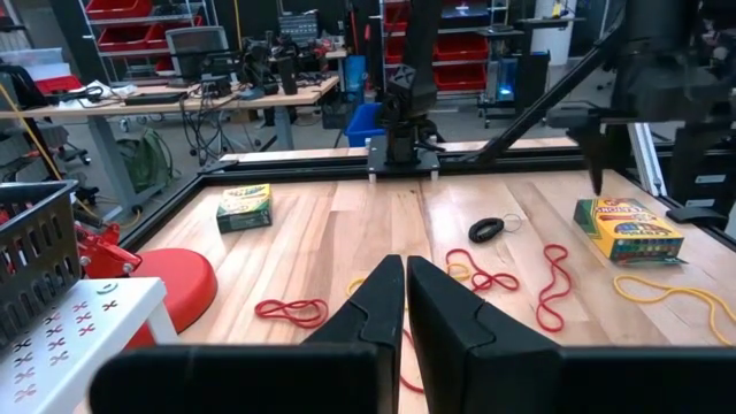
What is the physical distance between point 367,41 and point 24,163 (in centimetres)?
298.5

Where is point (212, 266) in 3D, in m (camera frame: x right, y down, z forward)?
(-0.195, 0.068, 0.455)

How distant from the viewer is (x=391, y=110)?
1.996ft

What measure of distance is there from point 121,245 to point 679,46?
653 millimetres

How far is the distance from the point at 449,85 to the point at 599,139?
4105 mm

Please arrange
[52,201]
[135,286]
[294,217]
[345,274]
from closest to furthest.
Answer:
[52,201]
[135,286]
[345,274]
[294,217]

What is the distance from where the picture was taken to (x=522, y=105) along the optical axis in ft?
11.743

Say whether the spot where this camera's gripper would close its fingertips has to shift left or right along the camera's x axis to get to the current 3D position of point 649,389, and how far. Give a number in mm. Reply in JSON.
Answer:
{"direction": "right", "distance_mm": 17}

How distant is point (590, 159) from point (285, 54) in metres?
2.001

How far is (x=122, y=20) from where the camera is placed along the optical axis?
364.0 cm

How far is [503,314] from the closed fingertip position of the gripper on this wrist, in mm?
43

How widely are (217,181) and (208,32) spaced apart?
2939 millimetres

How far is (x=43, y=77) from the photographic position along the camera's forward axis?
203.4cm

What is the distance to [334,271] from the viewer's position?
1.394ft

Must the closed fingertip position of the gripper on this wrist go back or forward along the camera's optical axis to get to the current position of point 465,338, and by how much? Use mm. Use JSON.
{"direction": "back", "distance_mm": 49}

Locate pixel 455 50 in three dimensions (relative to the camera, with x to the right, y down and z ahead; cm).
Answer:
(90.7, -171.3, 396.1)

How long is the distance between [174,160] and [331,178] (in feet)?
10.201

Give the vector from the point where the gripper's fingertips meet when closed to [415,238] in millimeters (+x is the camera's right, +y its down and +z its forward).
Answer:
(47, 17, 367)

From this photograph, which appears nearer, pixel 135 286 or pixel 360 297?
pixel 360 297

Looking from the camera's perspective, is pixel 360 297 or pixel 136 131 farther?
pixel 136 131

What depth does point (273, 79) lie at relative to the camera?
203.4 centimetres

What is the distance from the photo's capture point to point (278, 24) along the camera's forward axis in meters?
3.775

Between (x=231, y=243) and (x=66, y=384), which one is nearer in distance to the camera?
(x=66, y=384)

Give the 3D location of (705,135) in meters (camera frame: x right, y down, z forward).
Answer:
(0.318, -0.072, 0.350)

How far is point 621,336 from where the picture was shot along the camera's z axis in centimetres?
31.5

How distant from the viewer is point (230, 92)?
2.007 metres

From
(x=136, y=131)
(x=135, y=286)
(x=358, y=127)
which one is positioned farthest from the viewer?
(x=136, y=131)
